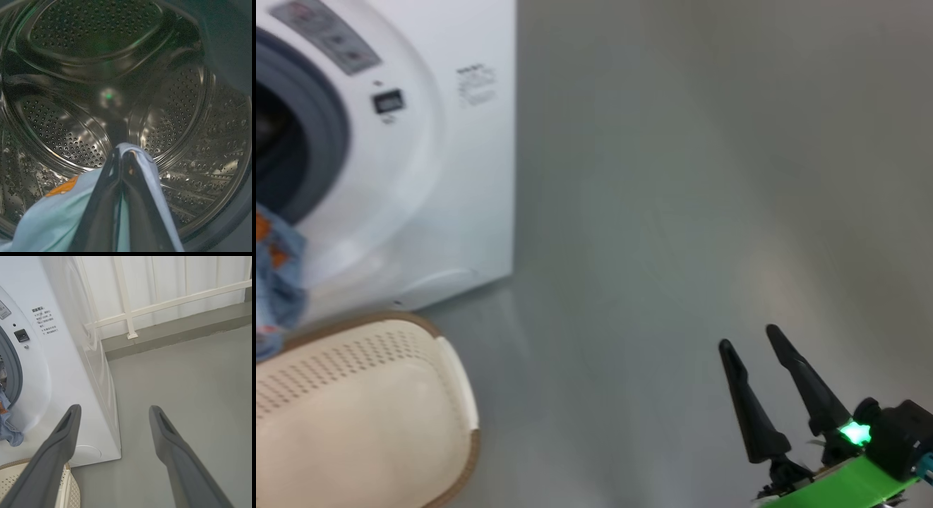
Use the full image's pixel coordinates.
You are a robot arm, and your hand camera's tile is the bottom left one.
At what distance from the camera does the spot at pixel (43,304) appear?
269mm.

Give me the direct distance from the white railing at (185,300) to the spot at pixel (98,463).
1008mm.

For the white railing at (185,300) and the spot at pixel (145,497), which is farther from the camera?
The white railing at (185,300).

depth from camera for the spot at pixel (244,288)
1147mm.

